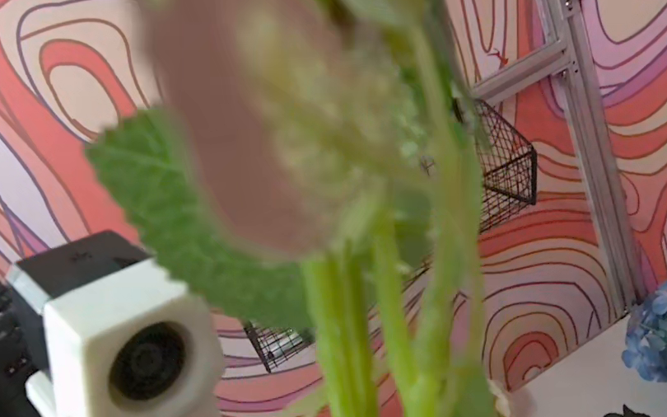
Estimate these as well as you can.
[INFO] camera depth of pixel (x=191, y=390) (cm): 13.4
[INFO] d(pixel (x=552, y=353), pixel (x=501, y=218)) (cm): 24.7
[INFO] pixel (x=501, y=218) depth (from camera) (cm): 78.3
